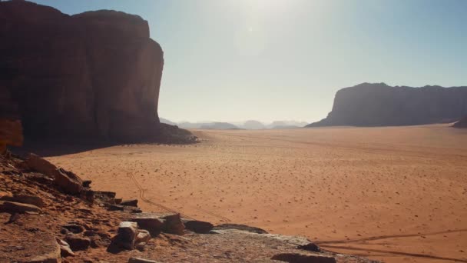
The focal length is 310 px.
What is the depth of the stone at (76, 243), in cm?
419.5
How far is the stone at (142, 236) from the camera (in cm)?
471.5
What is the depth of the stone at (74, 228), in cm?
466.0
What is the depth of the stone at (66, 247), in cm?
383.7
